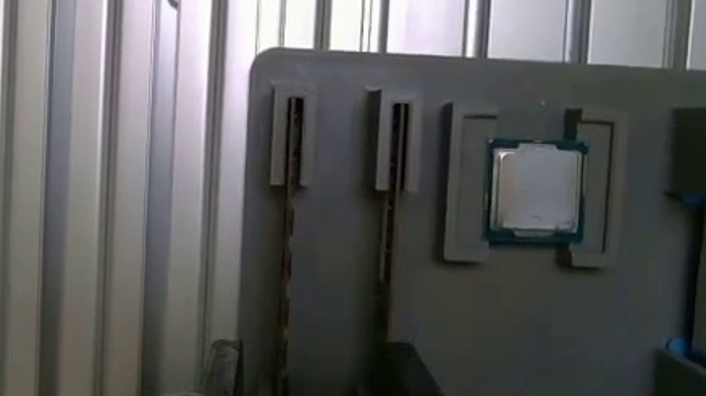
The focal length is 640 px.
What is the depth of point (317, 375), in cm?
24.2
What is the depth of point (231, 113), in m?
0.244
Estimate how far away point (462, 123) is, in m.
0.229
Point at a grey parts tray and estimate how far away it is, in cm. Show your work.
Location: (542, 332)
Endpoints: (243, 268), (690, 290)
Size in pixels = √((690 − 243)² + (290 − 268)²) = 448 px
Physical size ≈ 17.1 cm
Distance from the camera = focal length × physical size ÷ size in pixels = 640 × 17.1 ÷ 448 = 24.4 cm
